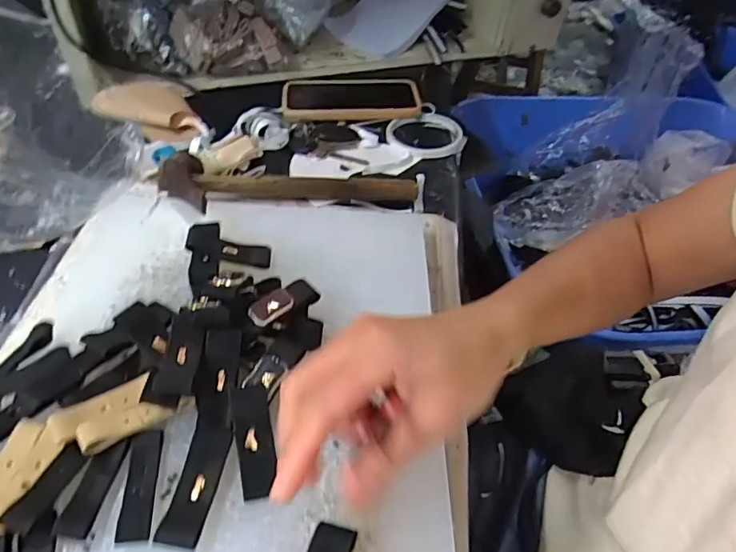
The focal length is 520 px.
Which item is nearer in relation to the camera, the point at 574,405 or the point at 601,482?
the point at 601,482

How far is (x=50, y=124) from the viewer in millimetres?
426

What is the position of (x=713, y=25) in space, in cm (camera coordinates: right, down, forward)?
(122.0, -88.7, 182.8)

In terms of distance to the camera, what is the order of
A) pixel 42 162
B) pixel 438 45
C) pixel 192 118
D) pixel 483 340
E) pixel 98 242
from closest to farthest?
pixel 483 340
pixel 98 242
pixel 42 162
pixel 192 118
pixel 438 45

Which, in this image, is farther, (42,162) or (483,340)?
(42,162)

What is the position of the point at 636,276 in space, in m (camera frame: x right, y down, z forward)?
(0.184, 0.000, 0.354)

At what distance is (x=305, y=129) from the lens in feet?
1.912

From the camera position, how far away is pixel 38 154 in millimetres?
447

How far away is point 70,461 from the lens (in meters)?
0.275

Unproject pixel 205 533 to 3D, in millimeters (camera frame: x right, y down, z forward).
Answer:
(-83, 131, 264)

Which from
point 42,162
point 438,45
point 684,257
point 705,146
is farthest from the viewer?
point 705,146

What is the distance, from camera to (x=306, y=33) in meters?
0.660

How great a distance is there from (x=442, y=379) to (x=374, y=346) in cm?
3.4

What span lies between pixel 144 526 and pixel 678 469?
0.902 feet

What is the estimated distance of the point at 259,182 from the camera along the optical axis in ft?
1.493

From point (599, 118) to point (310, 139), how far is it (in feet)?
1.643

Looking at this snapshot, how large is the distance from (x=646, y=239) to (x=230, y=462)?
31.2 centimetres

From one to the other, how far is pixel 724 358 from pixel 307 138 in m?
0.446

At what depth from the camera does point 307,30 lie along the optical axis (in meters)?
0.657

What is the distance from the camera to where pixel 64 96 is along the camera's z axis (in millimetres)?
405

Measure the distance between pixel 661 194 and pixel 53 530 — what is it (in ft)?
3.050

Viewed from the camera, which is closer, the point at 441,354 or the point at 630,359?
the point at 441,354

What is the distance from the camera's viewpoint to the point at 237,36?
601 mm
